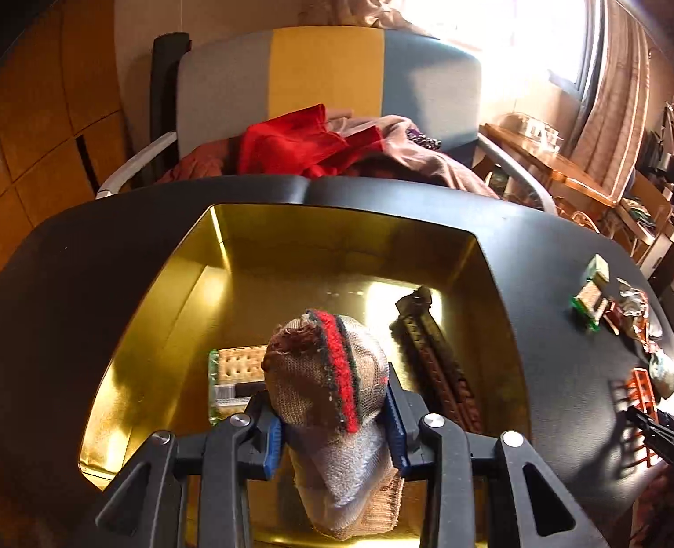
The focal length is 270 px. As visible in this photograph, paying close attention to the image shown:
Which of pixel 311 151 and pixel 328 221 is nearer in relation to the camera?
pixel 328 221

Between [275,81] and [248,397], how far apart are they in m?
0.941

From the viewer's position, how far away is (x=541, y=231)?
0.380 meters

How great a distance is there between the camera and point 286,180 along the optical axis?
1.375 feet

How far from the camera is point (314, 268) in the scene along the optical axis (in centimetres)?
26.7

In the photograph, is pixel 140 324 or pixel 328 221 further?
pixel 328 221

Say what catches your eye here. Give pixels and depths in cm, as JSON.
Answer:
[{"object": "brown strip", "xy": [439, 368], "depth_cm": 17.3}, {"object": "gold box", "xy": [135, 342], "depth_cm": 15.4}, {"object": "cracker pack", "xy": [236, 368], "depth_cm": 16.2}, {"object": "striped sock", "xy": [329, 386], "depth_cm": 8.2}]

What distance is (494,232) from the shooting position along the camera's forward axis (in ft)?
1.165

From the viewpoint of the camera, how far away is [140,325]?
0.161 m

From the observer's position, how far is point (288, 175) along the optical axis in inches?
17.07

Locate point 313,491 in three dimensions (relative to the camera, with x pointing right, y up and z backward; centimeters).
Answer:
(-0.9, -7.9, -7.5)

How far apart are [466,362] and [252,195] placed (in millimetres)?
359

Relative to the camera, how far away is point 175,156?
86.9 cm

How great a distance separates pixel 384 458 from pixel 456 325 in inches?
6.86

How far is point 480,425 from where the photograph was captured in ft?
0.465

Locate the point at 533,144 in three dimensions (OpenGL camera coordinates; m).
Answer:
(0.913, 0.634, -0.913)

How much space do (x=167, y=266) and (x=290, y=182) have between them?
273 millimetres

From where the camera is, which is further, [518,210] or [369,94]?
[369,94]
